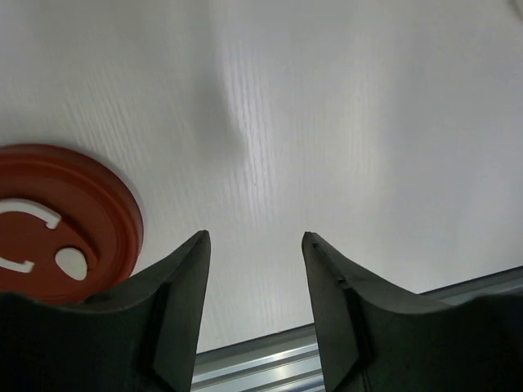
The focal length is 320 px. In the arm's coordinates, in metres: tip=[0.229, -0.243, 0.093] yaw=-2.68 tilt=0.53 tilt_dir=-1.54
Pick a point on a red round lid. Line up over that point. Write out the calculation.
Red round lid: pixel (58, 220)
Where the gripper would land: (232, 184)
Offset right in the image ~ -0.106 m
Offset up in the image ~ -0.010 m
Image right, in the arm's axes = (cos(yaw), sin(yaw)) = (cos(-2.68), sin(-2.68)) = (-0.895, -0.445)
Image up, in the arm's axes = (-sin(yaw), cos(yaw)) = (0.445, -0.895)
Move = offset right * image right + offset up * image up = -0.106 * (-0.895, -0.445) + (-0.010) * (0.445, -0.895) = (0.090, 0.056) m
New position = tip + move = (0.229, -0.243) + (0.090, 0.056) = (0.319, -0.187) m
Length of the move = sqrt(0.090**2 + 0.056**2) = 0.106 m
Lined up already (within 0.02 m)? 0.106 >= 0.02, so no
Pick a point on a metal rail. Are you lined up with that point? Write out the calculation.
Metal rail: pixel (269, 359)
Where the gripper would land: (232, 184)
Offset right in the image ~ 0.032 m
Offset up in the image ~ -0.179 m
Image right, in the arm's axes = (cos(yaw), sin(yaw)) = (cos(-2.68), sin(-2.68)) = (-0.895, -0.445)
Image up, in the arm's axes = (-sin(yaw), cos(yaw)) = (0.445, -0.895)
Move = offset right * image right + offset up * image up = 0.032 * (-0.895, -0.445) + (-0.179) * (0.445, -0.895) = (-0.108, 0.146) m
New position = tip + move = (0.229, -0.243) + (-0.108, 0.146) = (0.121, -0.097) m
Length of the move = sqrt((-0.108)**2 + 0.146**2) = 0.182 m
Lined up (within 0.02 m)? 0.182 >= 0.02, so no
